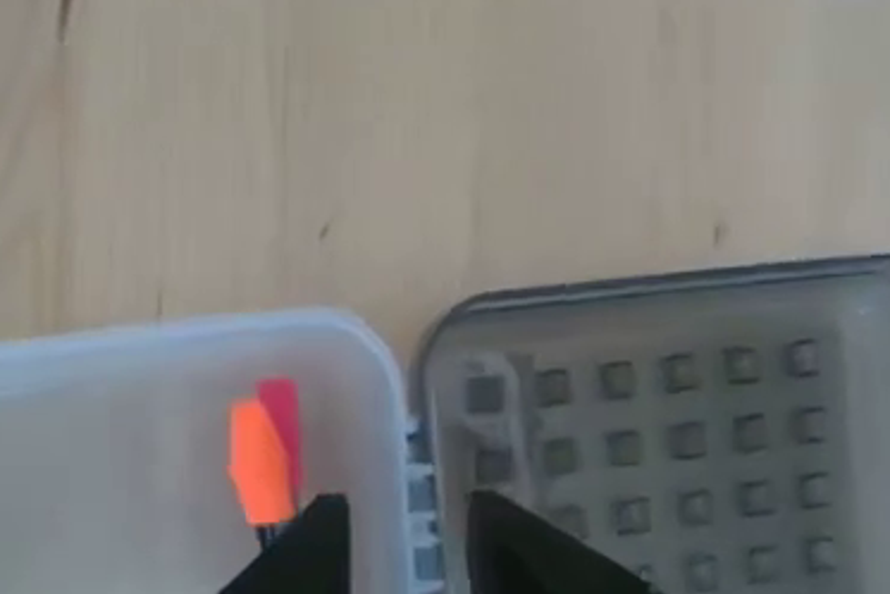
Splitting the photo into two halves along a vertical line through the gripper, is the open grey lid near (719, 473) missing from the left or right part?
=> Left
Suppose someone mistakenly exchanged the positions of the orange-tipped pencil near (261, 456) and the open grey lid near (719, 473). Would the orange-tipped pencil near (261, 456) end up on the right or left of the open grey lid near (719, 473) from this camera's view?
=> Right
